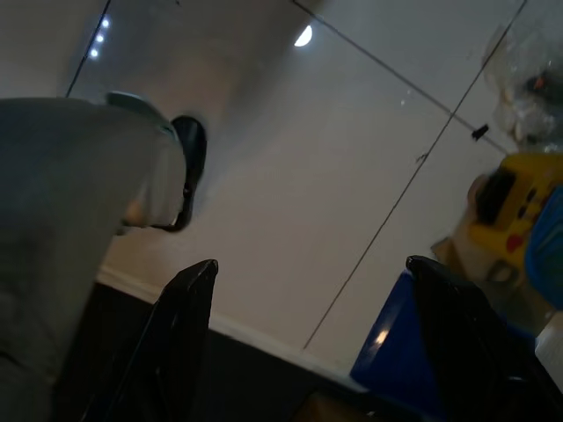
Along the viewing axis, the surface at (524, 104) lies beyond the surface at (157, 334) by 0.540 m.
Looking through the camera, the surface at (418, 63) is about 0.597 m away.
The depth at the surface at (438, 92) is 0.614 m.
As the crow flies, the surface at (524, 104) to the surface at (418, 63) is 0.202 m.
